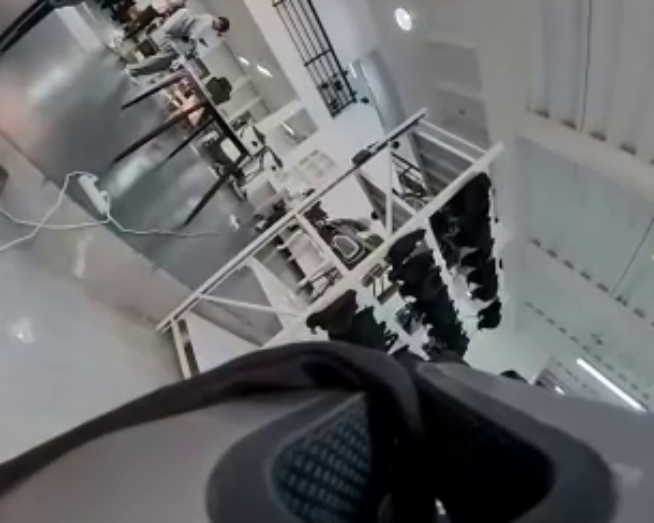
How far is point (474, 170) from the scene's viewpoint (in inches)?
55.46

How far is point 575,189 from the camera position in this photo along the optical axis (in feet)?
7.475

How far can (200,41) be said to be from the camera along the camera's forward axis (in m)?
3.947

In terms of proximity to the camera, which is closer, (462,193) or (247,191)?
(462,193)

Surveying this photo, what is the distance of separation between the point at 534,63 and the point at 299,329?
7.728 ft

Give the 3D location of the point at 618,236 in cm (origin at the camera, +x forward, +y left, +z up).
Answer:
(216.4, -258.3, 12.7)

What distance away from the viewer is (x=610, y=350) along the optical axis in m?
3.585

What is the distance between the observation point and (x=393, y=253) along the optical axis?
4.691ft

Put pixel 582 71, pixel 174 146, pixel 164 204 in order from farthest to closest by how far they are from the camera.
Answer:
pixel 174 146 → pixel 164 204 → pixel 582 71

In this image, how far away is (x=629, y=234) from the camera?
2027 mm

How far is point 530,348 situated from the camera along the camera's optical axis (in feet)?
18.178

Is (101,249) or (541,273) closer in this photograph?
(101,249)

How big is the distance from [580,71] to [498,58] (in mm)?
611

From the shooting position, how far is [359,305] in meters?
1.599

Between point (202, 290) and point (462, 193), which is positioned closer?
point (462, 193)

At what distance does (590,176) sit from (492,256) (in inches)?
48.81

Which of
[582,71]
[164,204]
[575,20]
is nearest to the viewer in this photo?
[575,20]

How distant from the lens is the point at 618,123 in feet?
4.761

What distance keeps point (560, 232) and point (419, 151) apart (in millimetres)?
2223

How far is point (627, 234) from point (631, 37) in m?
1.778

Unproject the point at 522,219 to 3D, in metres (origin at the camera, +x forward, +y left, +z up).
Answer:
(3.305, -2.267, 0.441)

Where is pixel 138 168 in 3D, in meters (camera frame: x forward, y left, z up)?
(2.447, 1.537, 0.689)

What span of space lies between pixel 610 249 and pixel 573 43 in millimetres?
2075
